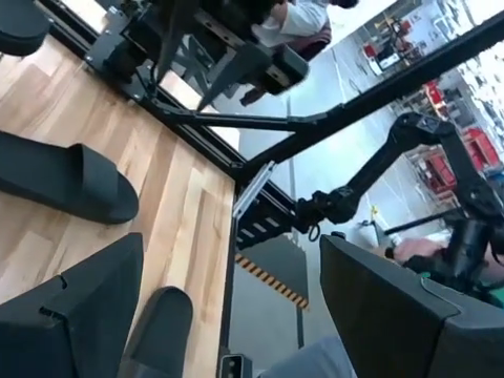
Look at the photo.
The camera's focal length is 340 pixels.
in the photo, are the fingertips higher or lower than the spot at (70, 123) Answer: lower
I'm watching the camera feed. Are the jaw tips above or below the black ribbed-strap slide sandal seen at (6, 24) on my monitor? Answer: below
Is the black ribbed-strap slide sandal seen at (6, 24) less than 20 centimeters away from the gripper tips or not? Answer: no
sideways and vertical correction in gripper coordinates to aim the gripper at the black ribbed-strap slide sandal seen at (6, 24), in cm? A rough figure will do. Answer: left 20 centimeters; up 10 centimeters
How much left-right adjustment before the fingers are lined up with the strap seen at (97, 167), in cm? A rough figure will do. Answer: left 16 centimeters
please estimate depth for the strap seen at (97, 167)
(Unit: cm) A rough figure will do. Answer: 48 centimeters
